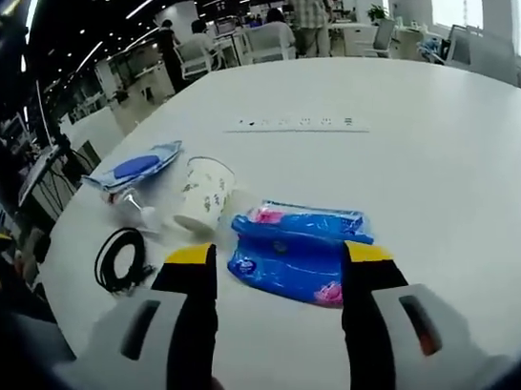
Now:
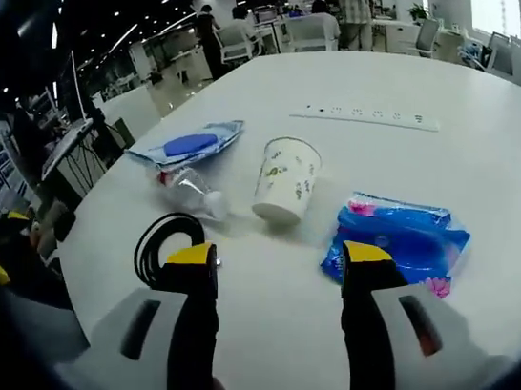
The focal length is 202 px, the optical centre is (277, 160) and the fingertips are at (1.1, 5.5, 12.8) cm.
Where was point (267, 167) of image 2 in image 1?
[184, 184]
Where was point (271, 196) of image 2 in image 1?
[184, 209]
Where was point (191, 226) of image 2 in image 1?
[136, 238]
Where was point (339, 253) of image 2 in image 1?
[244, 256]
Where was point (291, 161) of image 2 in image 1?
[202, 178]
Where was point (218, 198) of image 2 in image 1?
[151, 213]
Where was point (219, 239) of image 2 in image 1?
[158, 248]
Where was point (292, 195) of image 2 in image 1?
[201, 208]
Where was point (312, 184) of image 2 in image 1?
[224, 197]
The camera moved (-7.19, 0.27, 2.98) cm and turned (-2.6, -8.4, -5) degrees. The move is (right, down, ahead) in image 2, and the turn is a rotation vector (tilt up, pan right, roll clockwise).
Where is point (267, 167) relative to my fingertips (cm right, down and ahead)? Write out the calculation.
Match in image 1: (184, 184)
Lens distortion: too large to triangulate
Depth ≈ 21.6 cm
Right of the camera = (x - centre x) × depth / focal length = (267 - 277) × 21.6 / 202 = -1.1 cm
Down from the camera = (y - centre y) × depth / focal length = (167 - 160) × 21.6 / 202 = 0.7 cm
Offset = (right, down, depth) - fingertips = (-1.1, 0.7, 21.6) - (1.1, 5.5, 12.8) = (-2.2, -4.8, 8.8) cm
Between the fingers? no
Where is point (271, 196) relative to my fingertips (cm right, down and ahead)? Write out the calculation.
Match in image 1: (184, 209)
Lens distortion: too large to triangulate
Depth ≈ 19.3 cm
Right of the camera = (x - centre x) × depth / focal length = (271 - 277) × 19.3 / 202 = -0.6 cm
Down from the camera = (y - centre y) × depth / focal length = (196 - 160) × 19.3 / 202 = 3.4 cm
Offset = (right, down, depth) - fingertips = (-0.6, 3.4, 19.3) - (1.1, 5.5, 12.8) = (-1.7, -2.1, 6.5) cm
Between the fingers? no
